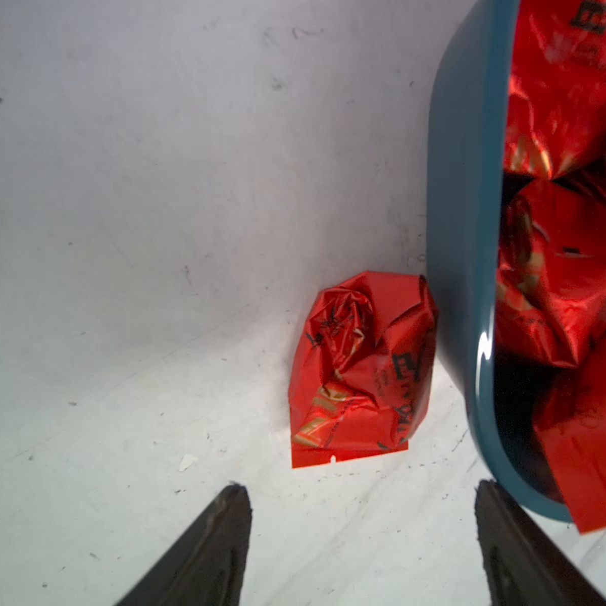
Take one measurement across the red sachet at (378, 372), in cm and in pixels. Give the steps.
Real size ≈ 4.9 cm
Edges: (292, 367), (431, 376)
Size in the image = sqrt((431 - 292)^2 + (376 - 367)^2) = 139 px
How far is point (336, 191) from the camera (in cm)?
12.4
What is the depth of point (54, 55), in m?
0.10
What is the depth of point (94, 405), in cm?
13.0
